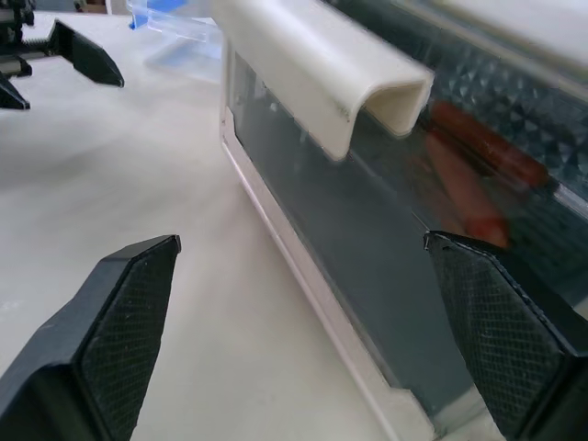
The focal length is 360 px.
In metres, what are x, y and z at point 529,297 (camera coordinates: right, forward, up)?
(0.043, 0.063, -0.014)

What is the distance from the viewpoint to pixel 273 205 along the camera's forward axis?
0.240 metres

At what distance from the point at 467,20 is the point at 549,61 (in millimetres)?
27

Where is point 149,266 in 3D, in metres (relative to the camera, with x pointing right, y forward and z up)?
(-0.030, 0.079, -0.010)

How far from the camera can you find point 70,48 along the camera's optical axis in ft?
0.892

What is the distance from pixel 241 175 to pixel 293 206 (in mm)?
67

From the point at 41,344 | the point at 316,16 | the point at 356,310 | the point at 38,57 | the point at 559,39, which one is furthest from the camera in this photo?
the point at 38,57

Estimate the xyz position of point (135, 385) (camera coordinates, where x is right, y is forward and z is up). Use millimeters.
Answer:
(-30, 71, -33)

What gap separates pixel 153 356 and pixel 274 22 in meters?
0.108

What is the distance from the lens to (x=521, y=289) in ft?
0.212

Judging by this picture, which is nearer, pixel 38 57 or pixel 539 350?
pixel 539 350

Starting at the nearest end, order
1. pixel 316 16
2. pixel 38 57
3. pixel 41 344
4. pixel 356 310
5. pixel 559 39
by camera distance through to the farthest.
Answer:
1. pixel 41 344
2. pixel 559 39
3. pixel 316 16
4. pixel 356 310
5. pixel 38 57

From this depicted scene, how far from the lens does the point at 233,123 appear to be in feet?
0.897

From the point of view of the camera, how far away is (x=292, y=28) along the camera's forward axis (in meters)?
0.115

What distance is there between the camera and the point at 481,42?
104 millimetres

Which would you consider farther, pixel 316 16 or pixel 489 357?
pixel 316 16

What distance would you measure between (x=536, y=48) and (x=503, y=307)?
0.217ft

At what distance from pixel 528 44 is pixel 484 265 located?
0.196 feet

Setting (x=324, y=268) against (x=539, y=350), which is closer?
(x=539, y=350)

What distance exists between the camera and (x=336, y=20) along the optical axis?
4.51 inches

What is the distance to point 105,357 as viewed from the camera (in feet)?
0.198

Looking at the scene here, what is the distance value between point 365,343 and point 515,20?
14.7cm

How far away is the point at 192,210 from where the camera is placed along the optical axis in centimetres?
30.3
